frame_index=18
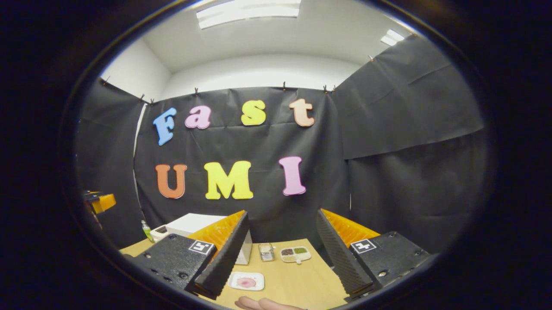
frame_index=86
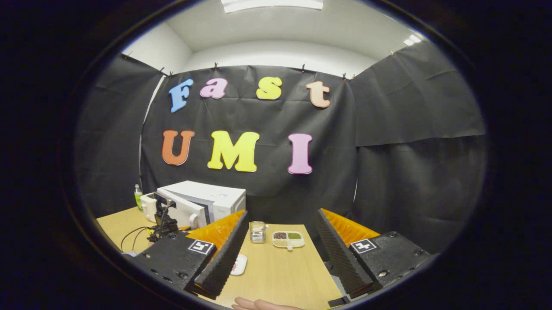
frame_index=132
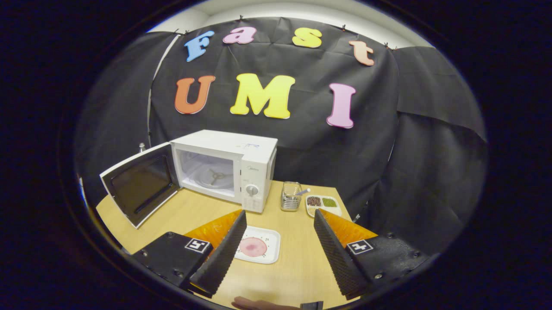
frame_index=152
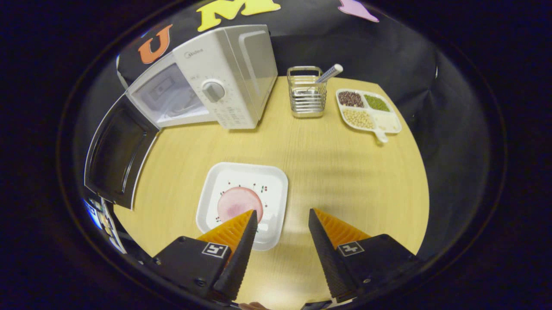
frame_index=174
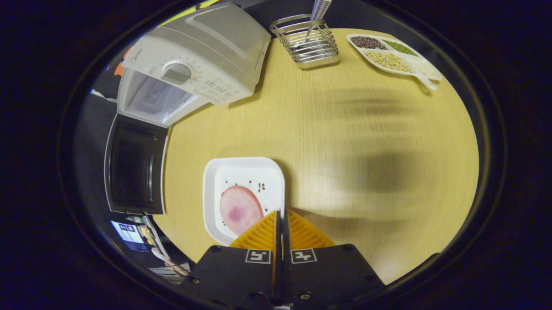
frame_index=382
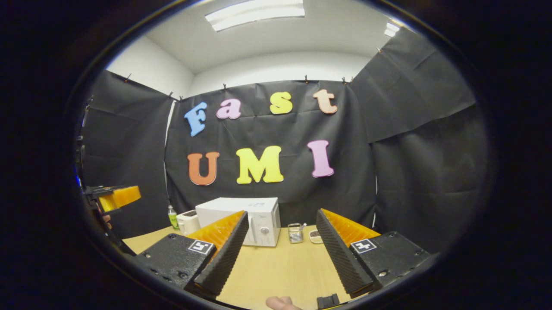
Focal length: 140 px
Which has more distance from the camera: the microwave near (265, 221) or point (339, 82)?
point (339, 82)
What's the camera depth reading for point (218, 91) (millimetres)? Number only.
1126
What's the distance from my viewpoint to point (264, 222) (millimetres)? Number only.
568
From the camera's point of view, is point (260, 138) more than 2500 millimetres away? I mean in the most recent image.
no
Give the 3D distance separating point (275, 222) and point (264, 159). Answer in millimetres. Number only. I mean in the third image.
271
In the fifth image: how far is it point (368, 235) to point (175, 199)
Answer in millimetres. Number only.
441
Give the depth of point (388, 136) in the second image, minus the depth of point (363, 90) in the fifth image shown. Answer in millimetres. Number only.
491
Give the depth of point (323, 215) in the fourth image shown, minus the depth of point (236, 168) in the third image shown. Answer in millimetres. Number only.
-334
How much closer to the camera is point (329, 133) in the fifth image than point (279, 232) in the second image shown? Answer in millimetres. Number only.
530
